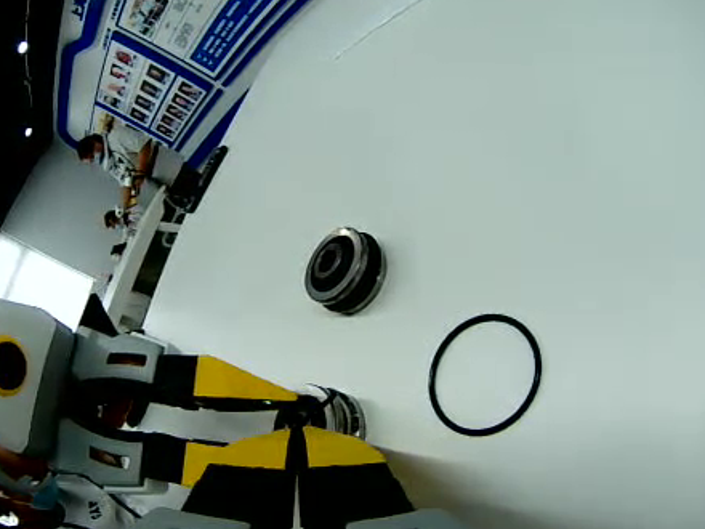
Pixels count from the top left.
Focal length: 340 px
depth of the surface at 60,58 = 191.9 centimetres.
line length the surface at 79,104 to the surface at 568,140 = 434.7 centimetres.
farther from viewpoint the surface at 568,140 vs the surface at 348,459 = The surface at 568,140.
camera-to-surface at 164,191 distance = 191.3 centimetres.
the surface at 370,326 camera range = 15.8 centimetres.
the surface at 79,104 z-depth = 258.2 centimetres.
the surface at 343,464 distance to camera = 8.3 centimetres.
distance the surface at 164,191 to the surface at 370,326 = 219.3 centimetres.
